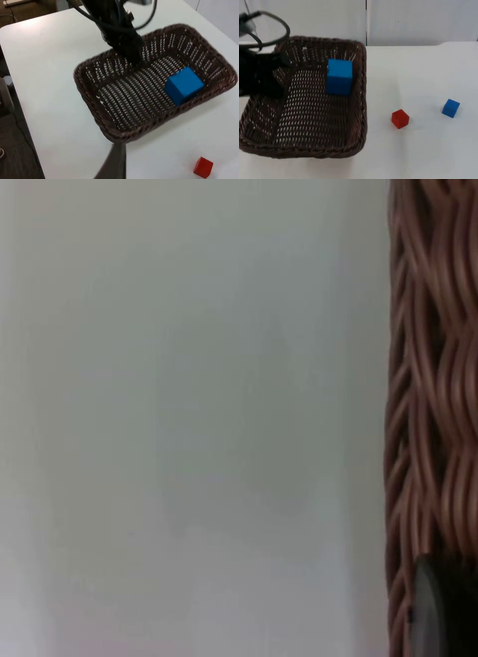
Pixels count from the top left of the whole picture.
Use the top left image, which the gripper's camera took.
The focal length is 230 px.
front-most of the white table at (45, 60), the small red block at (203, 166):
The small red block.
depth gap the point at (228, 43) vs the point at (32, 70):
10.3cm.
d(the white table at (45, 60), the dark wicker basket at (123, 112)):
29.9cm.
the large blue block at (183, 89) → the small red block at (203, 166) length:
17.4cm.
